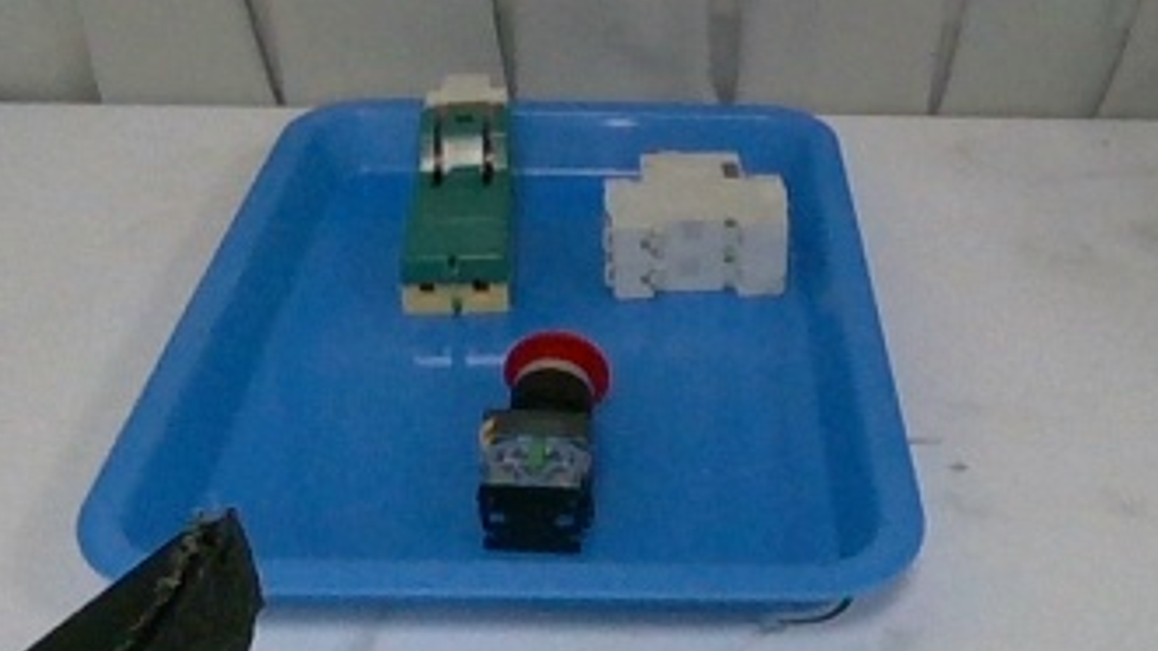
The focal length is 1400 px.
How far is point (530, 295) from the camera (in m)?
0.597
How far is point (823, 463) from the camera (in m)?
0.510
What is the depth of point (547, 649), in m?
0.432
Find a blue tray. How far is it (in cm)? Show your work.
Location: (302, 404)
Edge pixels: (169, 346), (886, 362)
Size in pixels = sqrt((886 - 169)^2 + (362 - 346)^2) = 717 px
True size ≈ 26.3 cm
Distance = focal length * true size / size in pixels = 1400 * 26.3 / 717 = 51.4 cm
